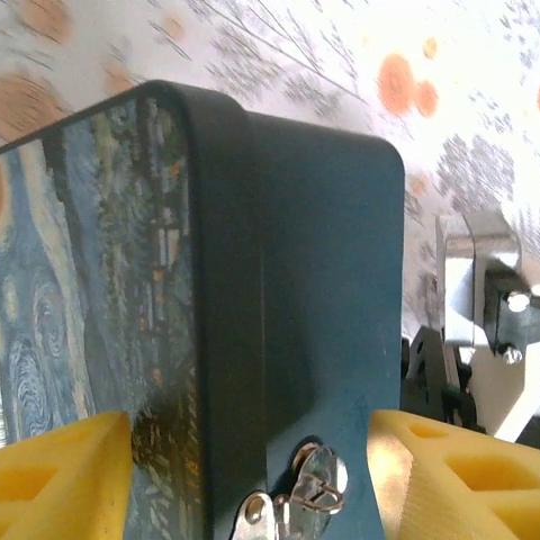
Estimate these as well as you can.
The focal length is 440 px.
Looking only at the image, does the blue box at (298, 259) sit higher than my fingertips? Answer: yes
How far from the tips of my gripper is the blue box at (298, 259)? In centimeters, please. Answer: 3.8
